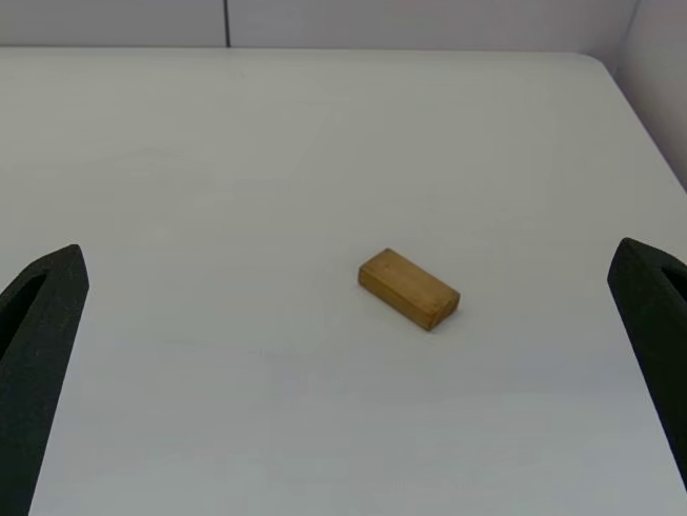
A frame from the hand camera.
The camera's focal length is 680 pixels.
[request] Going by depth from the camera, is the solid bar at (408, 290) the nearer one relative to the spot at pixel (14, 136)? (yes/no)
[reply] Yes
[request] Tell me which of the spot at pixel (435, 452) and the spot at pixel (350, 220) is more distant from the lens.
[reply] The spot at pixel (350, 220)
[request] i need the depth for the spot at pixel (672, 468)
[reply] 0.329 meters
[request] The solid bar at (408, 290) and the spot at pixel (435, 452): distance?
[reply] 0.104 meters
